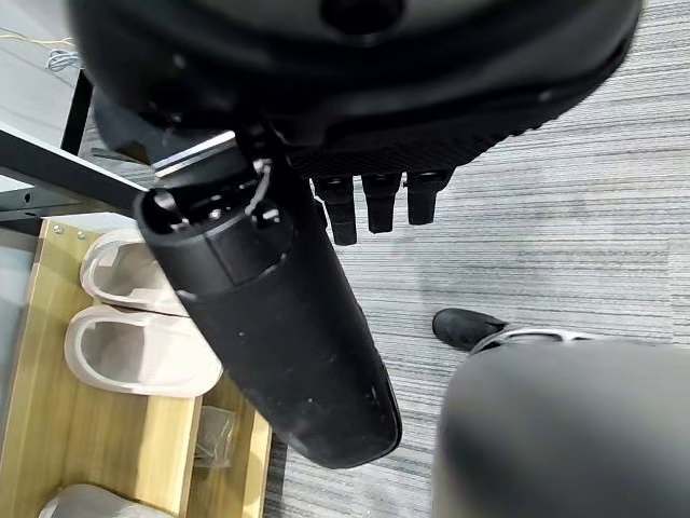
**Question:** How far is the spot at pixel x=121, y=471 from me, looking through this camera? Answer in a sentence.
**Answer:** In camera coordinates, the spot at pixel x=121, y=471 has a depth of 412 millimeters.

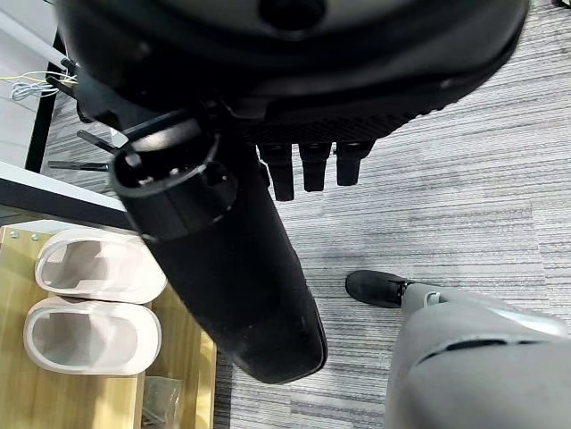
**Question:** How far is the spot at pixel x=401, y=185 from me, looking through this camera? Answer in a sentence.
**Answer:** In camera coordinates, the spot at pixel x=401, y=185 has a depth of 617 millimeters.

